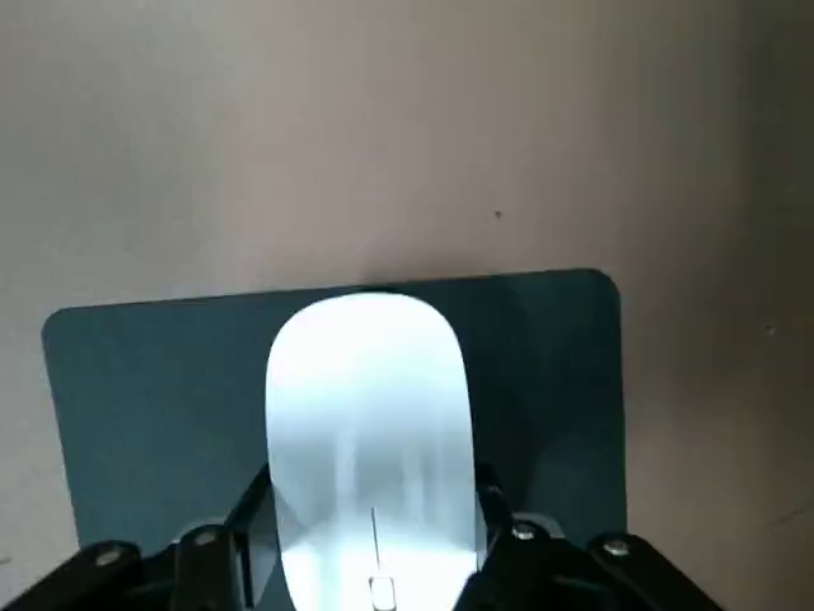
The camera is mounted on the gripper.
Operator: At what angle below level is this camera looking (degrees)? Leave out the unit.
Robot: 82
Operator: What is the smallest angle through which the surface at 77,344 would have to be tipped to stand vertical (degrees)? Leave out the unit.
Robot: 90
